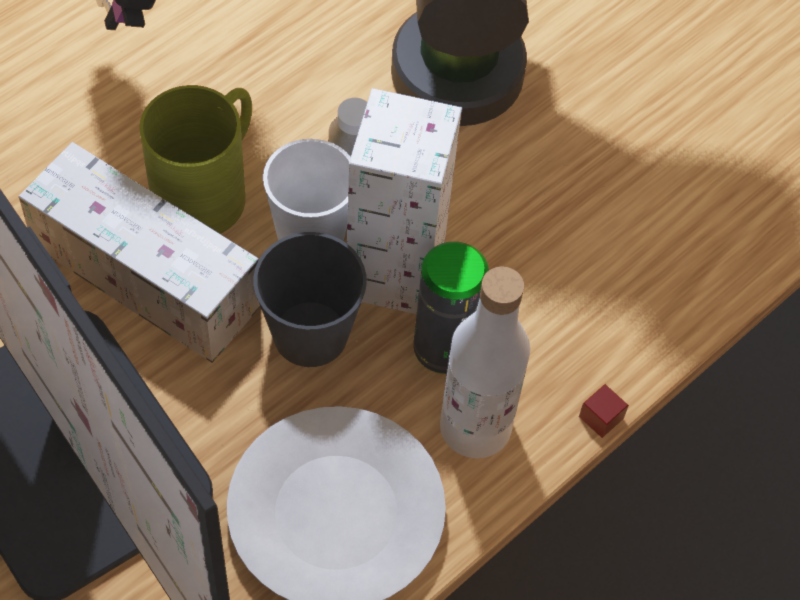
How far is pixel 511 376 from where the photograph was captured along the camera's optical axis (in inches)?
48.64

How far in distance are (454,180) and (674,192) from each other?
0.200 metres

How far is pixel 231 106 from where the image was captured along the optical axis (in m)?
1.382

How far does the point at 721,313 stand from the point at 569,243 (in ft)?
0.480

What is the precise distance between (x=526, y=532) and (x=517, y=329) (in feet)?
3.143

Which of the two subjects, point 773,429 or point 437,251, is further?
point 773,429

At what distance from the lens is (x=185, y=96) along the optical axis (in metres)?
1.399

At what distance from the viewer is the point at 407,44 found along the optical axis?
1.521m

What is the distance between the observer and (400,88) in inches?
59.76

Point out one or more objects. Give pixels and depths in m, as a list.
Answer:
- box (400, 192): 1.263 m
- cup (308, 188): 1.424 m

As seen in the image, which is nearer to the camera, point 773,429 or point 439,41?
point 439,41

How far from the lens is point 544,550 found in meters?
2.117

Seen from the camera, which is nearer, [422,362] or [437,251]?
[437,251]

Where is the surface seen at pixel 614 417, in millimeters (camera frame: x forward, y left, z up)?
(1348, -176, -96)

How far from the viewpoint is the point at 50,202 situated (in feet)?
4.479

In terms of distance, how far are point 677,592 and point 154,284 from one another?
1019 millimetres

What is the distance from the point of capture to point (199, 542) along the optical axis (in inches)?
36.79

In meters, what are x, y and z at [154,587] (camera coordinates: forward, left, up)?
(1.286, 0.192, -0.225)
